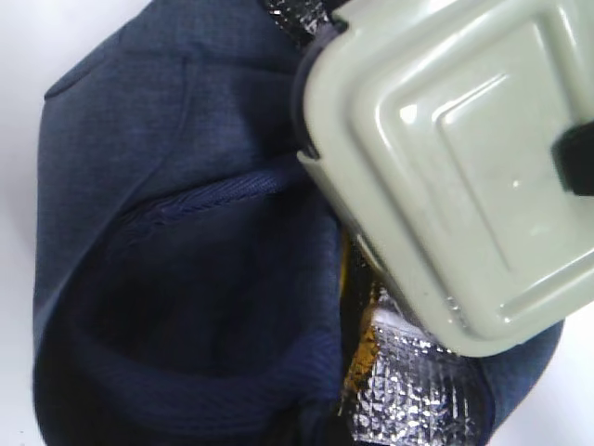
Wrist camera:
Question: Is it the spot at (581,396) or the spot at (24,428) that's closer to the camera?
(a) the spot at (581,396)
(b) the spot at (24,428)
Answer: (b) the spot at (24,428)

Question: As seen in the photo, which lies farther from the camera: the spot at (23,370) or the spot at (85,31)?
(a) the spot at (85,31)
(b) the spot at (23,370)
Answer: (a) the spot at (85,31)

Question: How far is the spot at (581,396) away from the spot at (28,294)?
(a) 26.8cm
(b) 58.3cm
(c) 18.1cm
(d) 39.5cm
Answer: (d) 39.5cm

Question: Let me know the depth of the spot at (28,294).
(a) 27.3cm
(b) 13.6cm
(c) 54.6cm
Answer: (a) 27.3cm

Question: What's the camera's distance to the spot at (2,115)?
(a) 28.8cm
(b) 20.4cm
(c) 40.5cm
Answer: (a) 28.8cm

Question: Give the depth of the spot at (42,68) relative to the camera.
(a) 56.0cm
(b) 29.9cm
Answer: (b) 29.9cm

